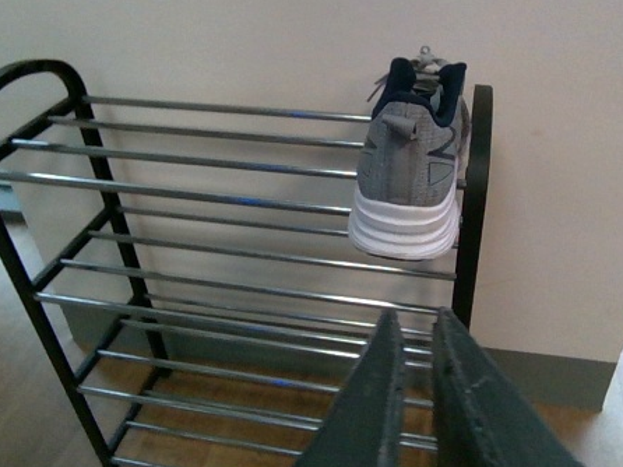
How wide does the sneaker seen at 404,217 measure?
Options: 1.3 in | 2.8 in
2.8 in
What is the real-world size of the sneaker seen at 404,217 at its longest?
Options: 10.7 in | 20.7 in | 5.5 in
5.5 in
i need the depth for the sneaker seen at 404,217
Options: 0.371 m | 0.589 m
0.371 m
